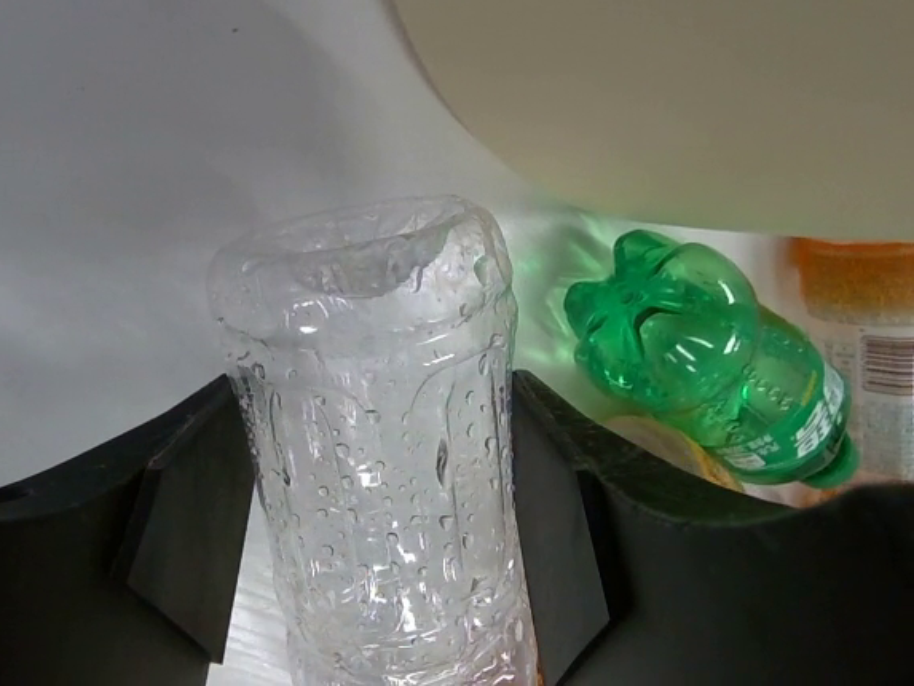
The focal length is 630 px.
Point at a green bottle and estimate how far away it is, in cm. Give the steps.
Position in the image: (678, 339)
Opposite edges: (679, 430), (760, 305)
Apparent size = √((760 - 679)² + (430 - 305)²) = 149 px
Physical size ≈ 4.9 cm
Depth = focal length × physical size / apparent size = 630 × 4.9 / 149 = 20.7 cm
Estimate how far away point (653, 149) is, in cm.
14.4
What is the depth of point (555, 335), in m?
0.23
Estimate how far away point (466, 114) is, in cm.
19.0
